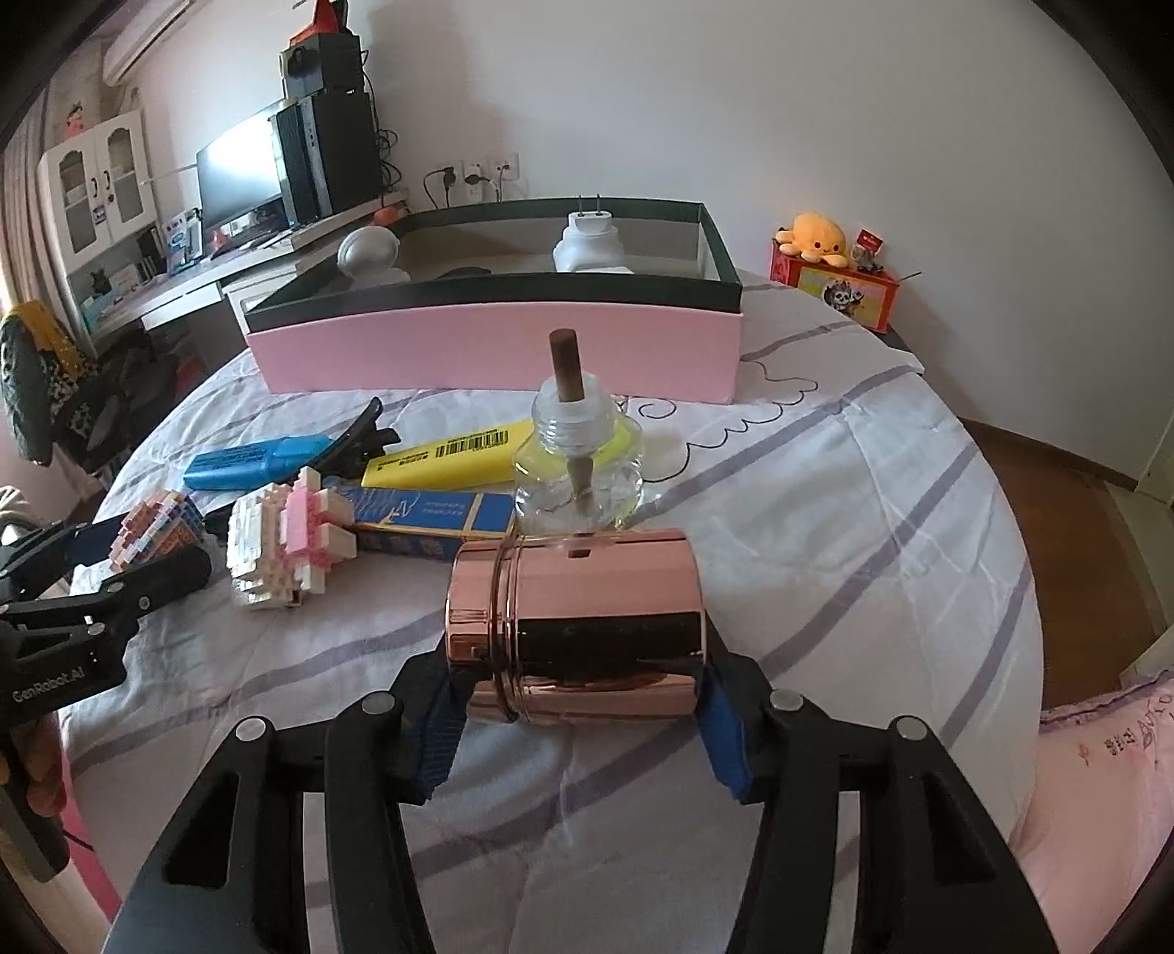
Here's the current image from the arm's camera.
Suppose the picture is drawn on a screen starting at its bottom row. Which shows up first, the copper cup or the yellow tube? The copper cup.
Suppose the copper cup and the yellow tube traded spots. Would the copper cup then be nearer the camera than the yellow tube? No.
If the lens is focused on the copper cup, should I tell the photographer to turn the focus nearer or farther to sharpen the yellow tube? Farther.
